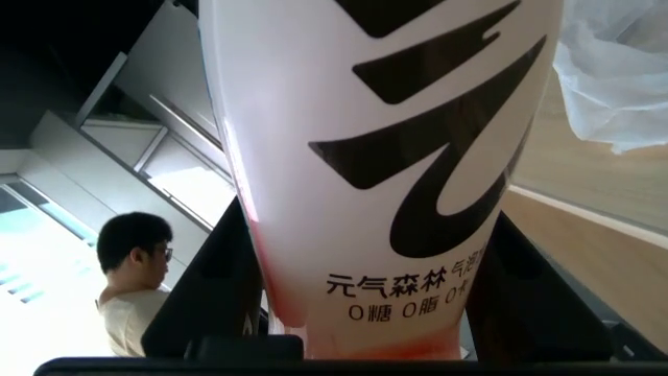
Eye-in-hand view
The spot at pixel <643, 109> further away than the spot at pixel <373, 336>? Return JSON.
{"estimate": true}

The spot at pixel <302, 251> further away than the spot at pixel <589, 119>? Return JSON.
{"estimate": false}

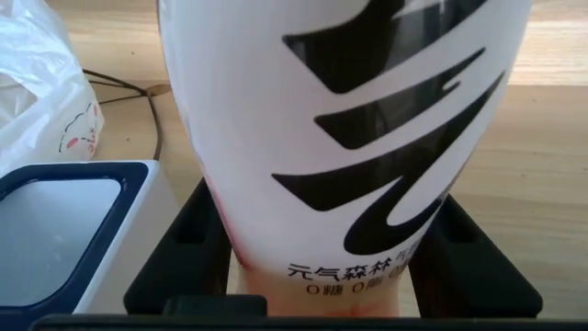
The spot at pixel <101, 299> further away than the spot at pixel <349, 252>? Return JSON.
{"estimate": true}

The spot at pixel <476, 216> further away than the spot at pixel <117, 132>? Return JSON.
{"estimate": false}

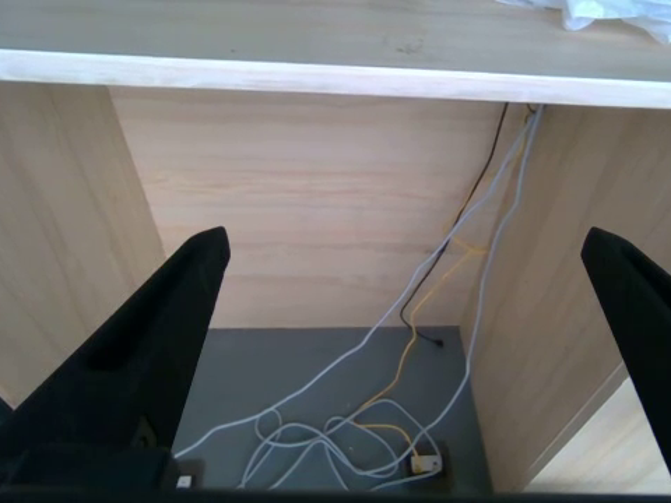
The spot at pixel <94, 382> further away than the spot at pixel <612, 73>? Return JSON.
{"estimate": false}

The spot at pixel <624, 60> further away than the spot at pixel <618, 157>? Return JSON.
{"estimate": false}

